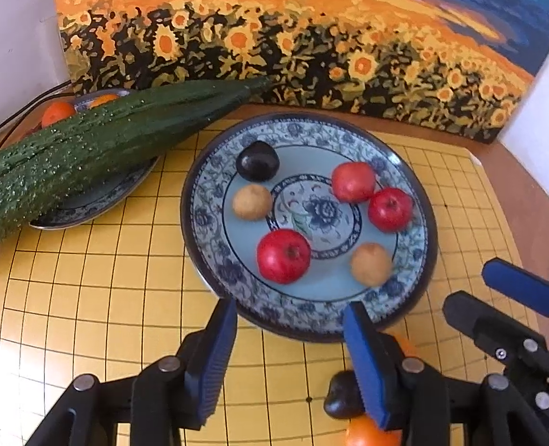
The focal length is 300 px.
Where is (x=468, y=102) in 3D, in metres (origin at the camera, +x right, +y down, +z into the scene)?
(0.211, -0.136, 0.254)

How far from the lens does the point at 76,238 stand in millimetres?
172

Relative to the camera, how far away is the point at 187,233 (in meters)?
0.164

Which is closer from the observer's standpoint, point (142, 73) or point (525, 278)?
point (525, 278)

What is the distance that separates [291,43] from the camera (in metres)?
0.213

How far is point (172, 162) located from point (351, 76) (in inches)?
6.83

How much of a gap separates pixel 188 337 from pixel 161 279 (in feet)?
0.285

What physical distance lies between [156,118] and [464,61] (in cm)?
28.0

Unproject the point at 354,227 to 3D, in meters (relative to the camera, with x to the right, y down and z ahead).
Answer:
(0.055, 0.003, 0.199)

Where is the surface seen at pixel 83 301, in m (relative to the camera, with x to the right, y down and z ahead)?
(-0.121, 0.048, 0.152)

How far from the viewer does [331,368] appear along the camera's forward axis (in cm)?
15.5

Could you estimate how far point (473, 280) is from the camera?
19.5cm

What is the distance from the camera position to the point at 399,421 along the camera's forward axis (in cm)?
5.8

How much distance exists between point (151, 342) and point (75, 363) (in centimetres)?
5.4

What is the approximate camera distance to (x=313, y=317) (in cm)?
15.9

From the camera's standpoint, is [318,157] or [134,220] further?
[318,157]

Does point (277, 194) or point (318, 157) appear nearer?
point (277, 194)

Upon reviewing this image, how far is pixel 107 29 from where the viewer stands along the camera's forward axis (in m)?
0.179

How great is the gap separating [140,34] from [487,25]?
31.0 centimetres

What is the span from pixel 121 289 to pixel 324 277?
0.126 metres

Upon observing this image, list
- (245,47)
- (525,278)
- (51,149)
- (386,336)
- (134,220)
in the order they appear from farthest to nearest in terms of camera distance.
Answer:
(245,47)
(134,220)
(51,149)
(525,278)
(386,336)

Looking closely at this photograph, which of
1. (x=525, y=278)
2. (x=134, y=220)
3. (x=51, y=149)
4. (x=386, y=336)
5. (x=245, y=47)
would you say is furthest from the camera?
(x=245, y=47)

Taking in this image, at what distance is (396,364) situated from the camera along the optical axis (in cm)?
7.3
